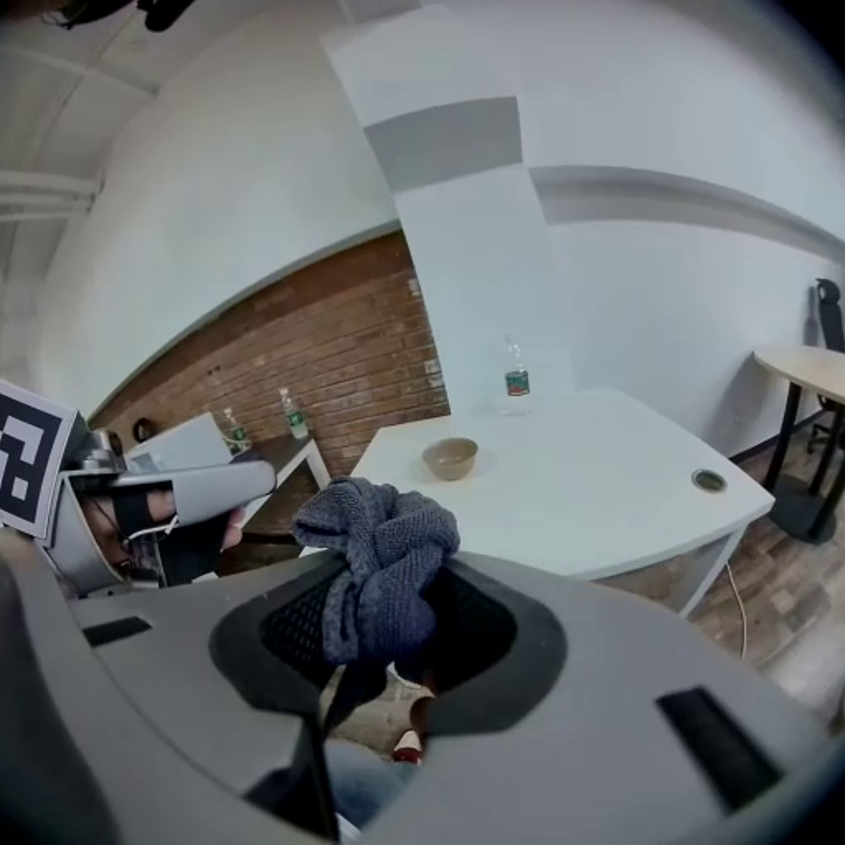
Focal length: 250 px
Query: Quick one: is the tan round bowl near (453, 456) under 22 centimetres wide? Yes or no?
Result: yes
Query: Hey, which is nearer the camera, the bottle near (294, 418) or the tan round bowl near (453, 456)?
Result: the tan round bowl
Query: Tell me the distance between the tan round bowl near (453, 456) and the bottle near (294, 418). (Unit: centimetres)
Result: 73.6 centimetres
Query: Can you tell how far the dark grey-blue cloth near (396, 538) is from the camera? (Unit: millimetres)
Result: 87 millimetres
